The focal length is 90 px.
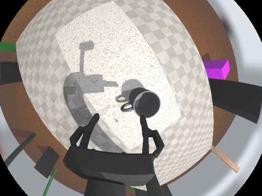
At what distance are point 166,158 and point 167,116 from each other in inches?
13.15

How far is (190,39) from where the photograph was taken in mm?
309

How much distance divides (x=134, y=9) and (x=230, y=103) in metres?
1.321

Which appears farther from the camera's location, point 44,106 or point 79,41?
point 44,106

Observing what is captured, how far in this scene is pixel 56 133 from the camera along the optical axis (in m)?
0.311

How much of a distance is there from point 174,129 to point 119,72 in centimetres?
38.0

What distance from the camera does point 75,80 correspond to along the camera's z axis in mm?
283

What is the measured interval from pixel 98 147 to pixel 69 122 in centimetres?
17.9

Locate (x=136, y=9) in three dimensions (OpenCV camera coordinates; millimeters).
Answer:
(24, -391, 246)

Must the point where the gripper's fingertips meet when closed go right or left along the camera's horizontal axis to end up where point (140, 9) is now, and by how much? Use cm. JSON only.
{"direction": "right", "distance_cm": 6.8}

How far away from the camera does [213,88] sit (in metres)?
0.976

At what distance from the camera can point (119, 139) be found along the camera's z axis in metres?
0.363

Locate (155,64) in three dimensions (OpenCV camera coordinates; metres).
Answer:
(0.095, -0.131, 0.314)

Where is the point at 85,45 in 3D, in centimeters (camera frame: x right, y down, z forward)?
(-17.1, -19.8, 25.9)

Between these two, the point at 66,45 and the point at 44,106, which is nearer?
the point at 66,45

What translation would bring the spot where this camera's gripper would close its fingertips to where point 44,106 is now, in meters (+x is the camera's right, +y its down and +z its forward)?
(-0.389, 0.003, 0.101)

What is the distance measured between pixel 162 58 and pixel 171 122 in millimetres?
295

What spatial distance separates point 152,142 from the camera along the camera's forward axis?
39.4 cm

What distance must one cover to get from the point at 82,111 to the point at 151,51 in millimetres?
356

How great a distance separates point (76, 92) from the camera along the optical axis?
293mm

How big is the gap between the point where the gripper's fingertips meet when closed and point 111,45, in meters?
0.253

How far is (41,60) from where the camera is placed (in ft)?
0.751

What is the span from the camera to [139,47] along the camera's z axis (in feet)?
0.958
